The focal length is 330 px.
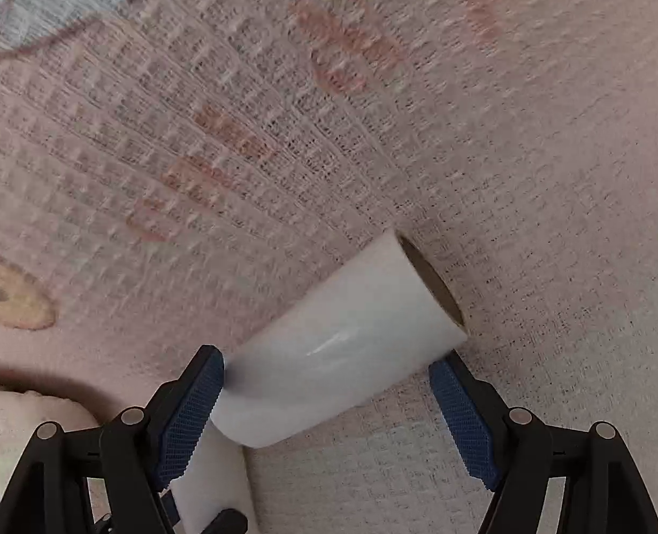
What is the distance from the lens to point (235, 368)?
117 millimetres

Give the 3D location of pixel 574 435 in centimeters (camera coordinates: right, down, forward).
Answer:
(6.7, 4.6, 6.2)

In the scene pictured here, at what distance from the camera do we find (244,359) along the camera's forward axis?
116mm

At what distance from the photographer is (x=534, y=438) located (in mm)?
62

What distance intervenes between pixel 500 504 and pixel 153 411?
0.284ft

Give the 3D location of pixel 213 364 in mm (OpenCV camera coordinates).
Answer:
(-40, 34, 106)

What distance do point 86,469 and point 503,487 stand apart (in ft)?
0.326

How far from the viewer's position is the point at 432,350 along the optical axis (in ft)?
0.328

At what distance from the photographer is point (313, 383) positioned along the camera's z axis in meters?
0.106

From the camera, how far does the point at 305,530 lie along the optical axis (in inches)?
7.70

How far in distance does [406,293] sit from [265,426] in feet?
0.249

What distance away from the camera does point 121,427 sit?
0.212 ft

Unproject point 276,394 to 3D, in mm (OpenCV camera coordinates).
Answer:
(-18, 45, 110)

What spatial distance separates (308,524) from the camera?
0.196 m

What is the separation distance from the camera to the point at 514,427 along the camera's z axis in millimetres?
68
